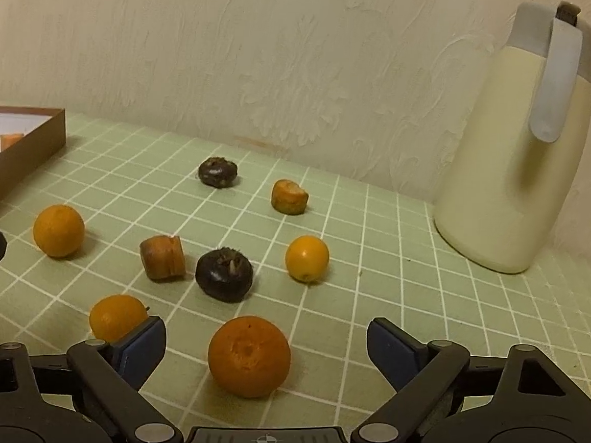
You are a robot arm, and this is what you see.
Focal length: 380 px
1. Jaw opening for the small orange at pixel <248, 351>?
1.7 in
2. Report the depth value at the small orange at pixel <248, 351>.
7.1 in
